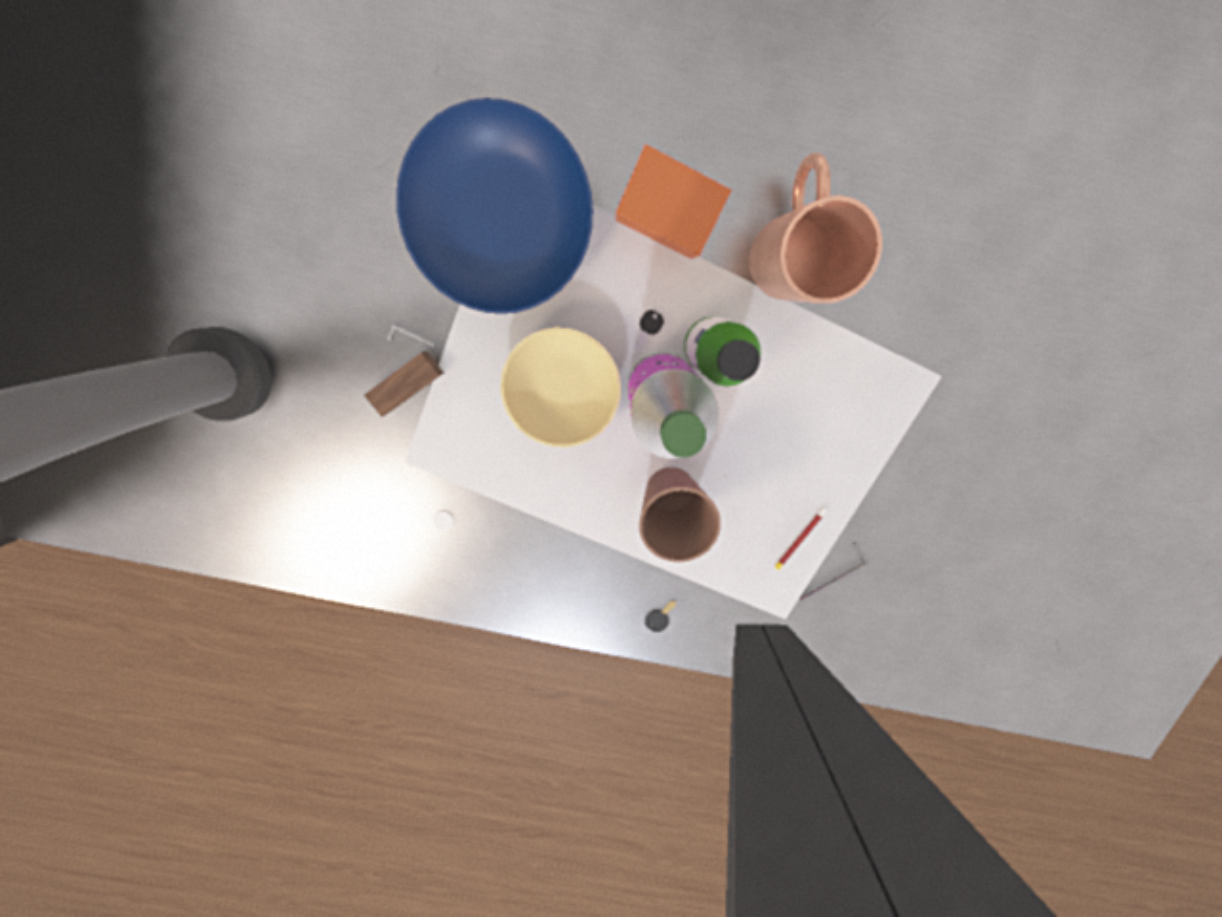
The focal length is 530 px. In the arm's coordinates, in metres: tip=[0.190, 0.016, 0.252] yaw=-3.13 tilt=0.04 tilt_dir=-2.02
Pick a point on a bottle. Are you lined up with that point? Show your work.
Bottle: pixel (667, 402)
Spot straight below the gripper: (677, 438)
Gap right in the image: about -0.005 m
Gap up in the image: about 0.018 m
Image right, in the arm's axes = (cos(yaw), sin(yaw)) = (cos(-3.13), sin(-3.13)) = (-1.000, -0.012)
Image up, in the arm's axes = (-sin(yaw), cos(yaw)) = (0.012, -1.000)
Move = gap right * image right + gap up * image up = -0.005 * (-1.000, -0.012) + 0.018 * (0.012, -1.000) = (0.005, -0.018) m
New position = tip + move = (0.190, 0.016) + (0.005, -0.018) = (0.195, -0.002) m
Distance to move = sqrt(0.005^2 + (-0.018)^2) = 0.019 m
Lined up (within 0.02 m)? 0.019 < 0.02, so yes
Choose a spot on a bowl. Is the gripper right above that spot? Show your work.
Bowl: pixel (560, 386)
Spot straight below the gripper: (677, 438)
Gap right in the image: about -0.096 m
Gap up in the image: about 0.002 m
Image right, in the arm's axes = (cos(yaw), sin(yaw)) = (cos(-3.13), sin(-3.13)) = (-1.000, -0.012)
Image up, in the arm's axes = (-sin(yaw), cos(yaw)) = (0.012, -1.000)
Move = gap right * image right + gap up * image up = -0.096 * (-1.000, -0.012) + 0.002 * (0.012, -1.000) = (0.096, -0.001) m
New position = tip + move = (0.190, 0.016) + (0.096, -0.001) = (0.286, 0.015) m
Distance to move = sqrt(0.096^2 + (-0.001)^2) = 0.096 m
Lined up (within 0.02 m)? 0.096 >= 0.02, so no
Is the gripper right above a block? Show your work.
Block: pixel (671, 203)
Spot straight below the gripper: (677, 438)
Gap right in the image: about 0.003 m
Gap up in the image: about 0.159 m
Image right, in the arm's axes = (cos(yaw), sin(yaw)) = (cos(-3.13), sin(-3.13)) = (-1.000, -0.012)
Image up, in the arm's axes = (-sin(yaw), cos(yaw)) = (0.012, -1.000)
Move = gap right * image right + gap up * image up = 0.003 * (-1.000, -0.012) + 0.159 * (0.012, -1.000) = (-0.001, -0.159) m
New position = tip + move = (0.190, 0.016) + (-0.001, -0.159) = (0.189, -0.143) m
Distance to move = sqrt((-0.001)^2 + (-0.159)^2) = 0.159 m
Lined up (within 0.02 m)? 0.159 >= 0.02, so no
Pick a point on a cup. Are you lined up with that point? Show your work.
Cup: pixel (678, 516)
Spot straight below the gripper: (677, 438)
Gap right in the image: about 0.024 m
Gap up in the image: about -0.130 m
Image right, in the arm's axes = (cos(yaw), sin(yaw)) = (cos(-3.13), sin(-3.13)) = (-1.000, -0.012)
Image up, in the arm's axes = (-sin(yaw), cos(yaw)) = (0.012, -1.000)
Move = gap right * image right + gap up * image up = 0.024 * (-1.000, -0.012) + (-0.130) * (0.012, -1.000) = (-0.026, 0.130) m
New position = tip + move = (0.190, 0.016) + (-0.026, 0.130) = (0.164, 0.146) m
Distance to move = sqrt((-0.026)^2 + 0.130^2) = 0.133 m
Lined up (within 0.02 m)? 0.133 >= 0.02, so no
